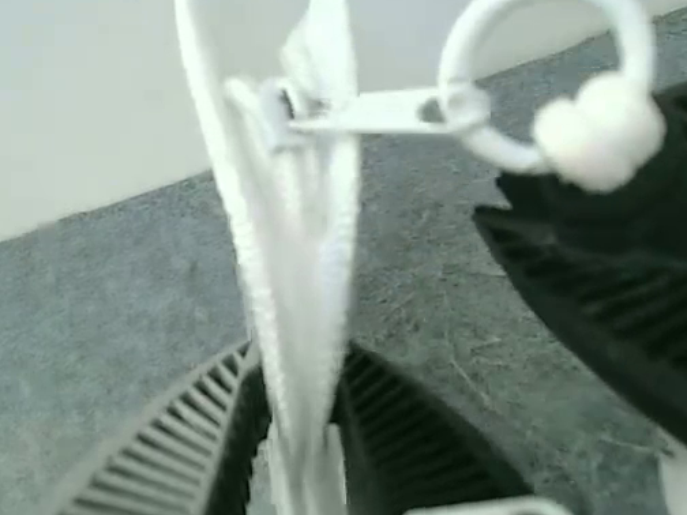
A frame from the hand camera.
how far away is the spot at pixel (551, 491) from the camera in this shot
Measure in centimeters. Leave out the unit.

21.8

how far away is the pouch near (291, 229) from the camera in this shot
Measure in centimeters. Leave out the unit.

12.3

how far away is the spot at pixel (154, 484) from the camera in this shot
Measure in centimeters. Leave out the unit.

8.9

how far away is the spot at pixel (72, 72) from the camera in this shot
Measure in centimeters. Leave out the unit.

40.2

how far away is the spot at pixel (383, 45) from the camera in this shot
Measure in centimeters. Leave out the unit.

40.7

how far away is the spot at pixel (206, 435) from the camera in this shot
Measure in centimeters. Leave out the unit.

9.8

